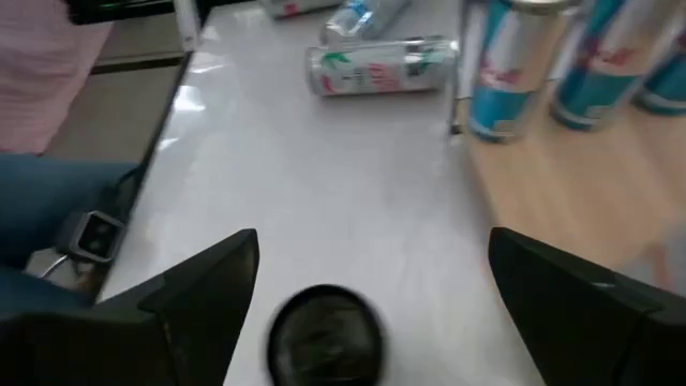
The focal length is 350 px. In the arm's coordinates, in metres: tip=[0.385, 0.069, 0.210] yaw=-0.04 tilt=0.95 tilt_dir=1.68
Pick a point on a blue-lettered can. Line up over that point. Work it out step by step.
Blue-lettered can: at (527, 23)
Going straight down, the gripper lands at: (403, 353)
Gap right in the image ~ 0.095 m
Gap up in the image ~ 0.153 m
Image right, in the arm's axes = (cos(yaw), sin(yaw)) = (cos(-0.04), sin(-0.04)) = (0.999, -0.040)
Image up, in the arm's axes = (-sin(yaw), cos(yaw)) = (0.040, 0.999)
Move = gap right * image right + gap up * image up = 0.095 * (0.999, -0.040) + 0.153 * (0.040, 0.999) = (0.101, 0.149) m
Goal = tip + move = (0.385, 0.069) + (0.101, 0.149) = (0.486, 0.218) m
Length of the move = sqrt(0.101**2 + 0.149**2) = 0.180 m
Lined up to begin with (within 0.02 m)? 0.180 >= 0.02, so no
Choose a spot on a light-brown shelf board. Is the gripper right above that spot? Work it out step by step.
Light-brown shelf board: at (584, 189)
Going straight down, the gripper lands at: (403, 353)
Gap right in the image ~ 0.154 m
Gap up in the image ~ 0.107 m
Image right, in the arm's axes = (cos(yaw), sin(yaw)) = (cos(-0.04), sin(-0.04)) = (0.999, -0.040)
Image up, in the arm's axes = (-sin(yaw), cos(yaw)) = (0.040, 0.999)
Move = gap right * image right + gap up * image up = 0.154 * (0.999, -0.040) + 0.107 * (0.040, 0.999) = (0.158, 0.101) m
Goal = tip + move = (0.385, 0.069) + (0.158, 0.101) = (0.543, 0.170) m
Length of the move = sqrt(0.158**2 + 0.101**2) = 0.188 m
Lined up (within 0.02 m)? 0.188 >= 0.02, so no
